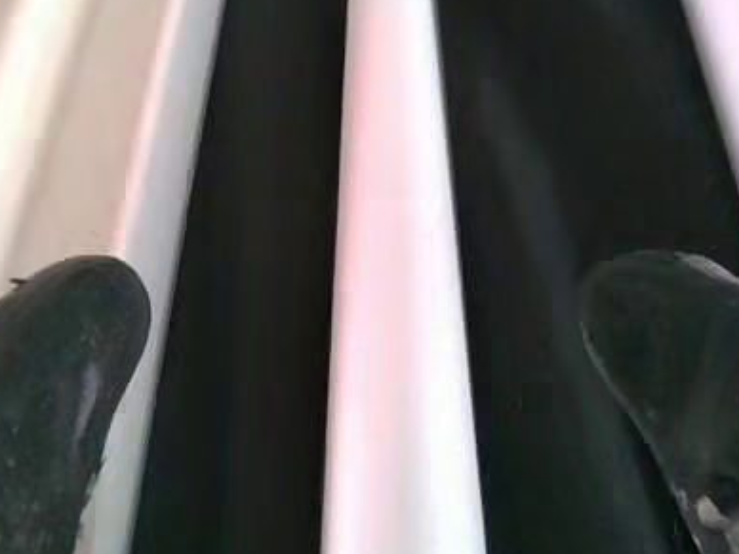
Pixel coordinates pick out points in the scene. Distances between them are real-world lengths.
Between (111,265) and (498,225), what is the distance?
9.4 cm

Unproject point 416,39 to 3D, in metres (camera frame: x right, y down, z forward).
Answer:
(0.011, -0.056, 0.178)

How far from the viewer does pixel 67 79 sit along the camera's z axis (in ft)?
0.605

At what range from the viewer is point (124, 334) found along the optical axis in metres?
0.086

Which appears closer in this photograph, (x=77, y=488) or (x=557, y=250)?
(x=77, y=488)

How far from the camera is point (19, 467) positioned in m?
0.064

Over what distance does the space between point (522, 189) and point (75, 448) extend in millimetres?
120

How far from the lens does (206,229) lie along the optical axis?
0.166 meters

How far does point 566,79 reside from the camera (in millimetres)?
184

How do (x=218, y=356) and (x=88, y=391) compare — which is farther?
(x=218, y=356)

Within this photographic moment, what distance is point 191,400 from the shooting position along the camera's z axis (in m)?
0.147

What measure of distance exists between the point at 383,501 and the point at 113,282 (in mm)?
58

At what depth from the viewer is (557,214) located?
0.166 m

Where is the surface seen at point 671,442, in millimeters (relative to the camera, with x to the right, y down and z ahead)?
(30, 17, 82)

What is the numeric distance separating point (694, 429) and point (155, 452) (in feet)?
0.320

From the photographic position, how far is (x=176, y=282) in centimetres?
16.0

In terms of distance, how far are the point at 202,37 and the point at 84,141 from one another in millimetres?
39

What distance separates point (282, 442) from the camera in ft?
0.473

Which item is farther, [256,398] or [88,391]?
[256,398]

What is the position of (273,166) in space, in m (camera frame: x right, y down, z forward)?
(-0.022, -0.025, 0.174)

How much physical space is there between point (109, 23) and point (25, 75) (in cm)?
3.1
